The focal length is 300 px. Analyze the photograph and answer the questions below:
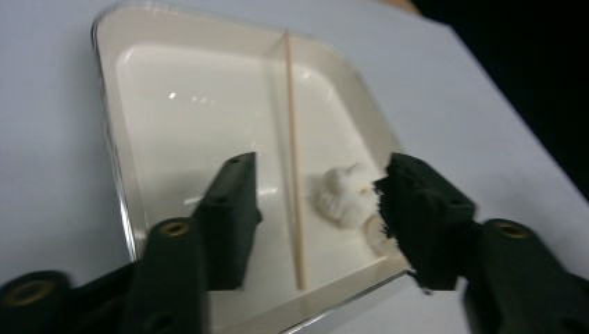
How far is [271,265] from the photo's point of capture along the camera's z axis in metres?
0.12

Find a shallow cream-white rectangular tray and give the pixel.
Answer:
[118,146]

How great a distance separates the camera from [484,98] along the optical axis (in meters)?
0.37

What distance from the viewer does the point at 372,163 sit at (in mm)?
188

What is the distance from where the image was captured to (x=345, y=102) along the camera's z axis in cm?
20.4

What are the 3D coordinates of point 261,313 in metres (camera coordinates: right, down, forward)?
(-0.012, 0.054, 0.111)

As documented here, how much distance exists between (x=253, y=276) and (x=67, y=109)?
9.7cm

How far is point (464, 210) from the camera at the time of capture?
0.07 meters

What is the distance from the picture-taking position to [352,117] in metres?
0.20

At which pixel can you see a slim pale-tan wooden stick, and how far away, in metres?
(295, 167), 0.156 metres

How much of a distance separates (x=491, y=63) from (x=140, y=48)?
630 millimetres

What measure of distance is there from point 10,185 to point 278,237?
0.09m

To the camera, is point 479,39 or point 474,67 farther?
point 479,39

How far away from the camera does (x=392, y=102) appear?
24.9 centimetres

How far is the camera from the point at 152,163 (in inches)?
4.73

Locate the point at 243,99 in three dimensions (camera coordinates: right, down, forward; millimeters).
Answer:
(-28, -37, 164)

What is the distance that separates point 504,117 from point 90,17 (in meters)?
0.43

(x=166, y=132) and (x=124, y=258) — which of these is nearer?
(x=124, y=258)

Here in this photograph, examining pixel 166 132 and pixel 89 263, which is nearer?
pixel 89 263
